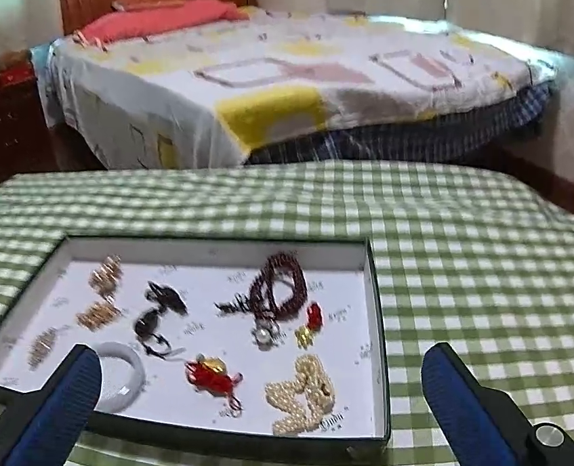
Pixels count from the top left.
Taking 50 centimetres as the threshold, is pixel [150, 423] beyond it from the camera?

Nope.

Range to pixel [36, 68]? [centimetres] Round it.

201 centimetres.

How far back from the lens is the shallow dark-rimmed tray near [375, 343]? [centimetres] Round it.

32 centimetres.

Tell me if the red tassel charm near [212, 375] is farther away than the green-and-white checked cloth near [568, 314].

Nope.

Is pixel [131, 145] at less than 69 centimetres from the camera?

Nope.

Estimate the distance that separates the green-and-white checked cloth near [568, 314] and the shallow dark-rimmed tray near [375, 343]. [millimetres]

217 millimetres.

